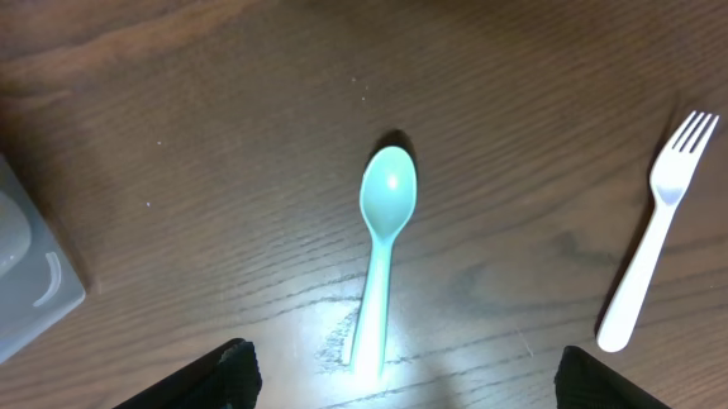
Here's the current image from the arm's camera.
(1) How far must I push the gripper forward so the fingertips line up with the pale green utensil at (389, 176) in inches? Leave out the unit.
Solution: 6.1
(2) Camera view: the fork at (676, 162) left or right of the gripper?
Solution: right
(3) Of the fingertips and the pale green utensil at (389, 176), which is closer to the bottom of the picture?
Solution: the fingertips
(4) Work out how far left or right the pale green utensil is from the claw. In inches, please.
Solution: left: 0.3
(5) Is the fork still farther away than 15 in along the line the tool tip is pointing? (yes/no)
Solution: no
